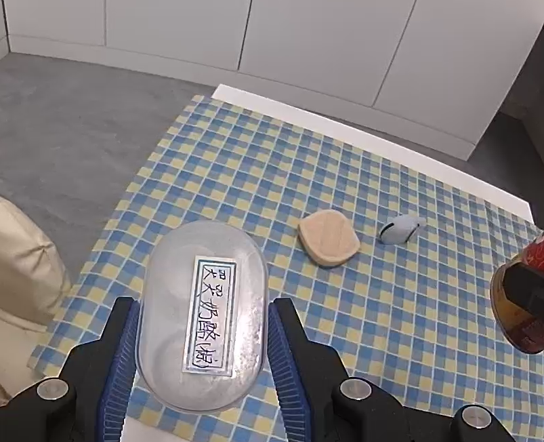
What is the depth value of point (x=226, y=16), in centimeters? Digits only. -> 115.9
Along the viewing direction, how far away is point (x=526, y=299), in centimeters? Digits only. -> 16.6
What distance is there between point (x=291, y=314) and point (x=526, y=299), in centimeters? Digits only. -> 12.8
Can you tell if point (x=270, y=12) is closer to the camera than point (x=365, y=370)? (Y/N) -> N
Point (x=365, y=370) to point (x=395, y=371), how far, in centimeters? Digits only. -> 3.3
Tell me the distance between the camera and point (x=395, y=371). Report lengths in centimeters. Digits only. -> 37.1
What's nearer the camera in this picture, point (x=291, y=314) or point (x=345, y=261)? -> point (x=291, y=314)
